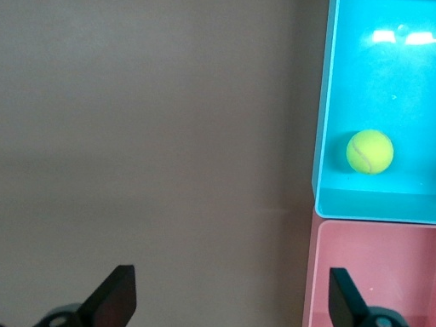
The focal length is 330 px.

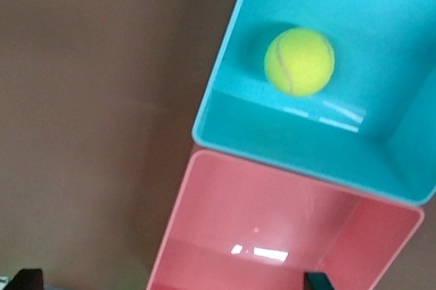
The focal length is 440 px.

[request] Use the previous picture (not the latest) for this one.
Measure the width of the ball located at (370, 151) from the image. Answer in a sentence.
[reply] It's about 6.6 centimetres across.
